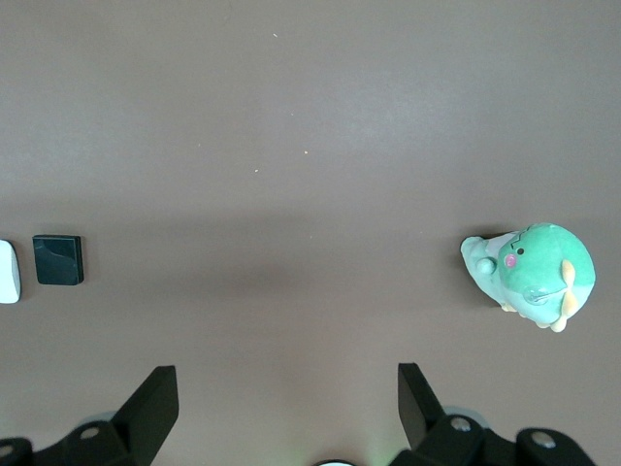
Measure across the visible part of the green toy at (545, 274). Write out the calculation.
Physical size ≈ 18.2 cm
Edge pixels: (470, 237), (587, 296)
Apparent size = √((587 - 470)² + (296 - 237)²) = 131 px
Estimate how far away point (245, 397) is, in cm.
67.7
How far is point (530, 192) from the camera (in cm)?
58.4
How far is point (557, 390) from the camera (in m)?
0.649
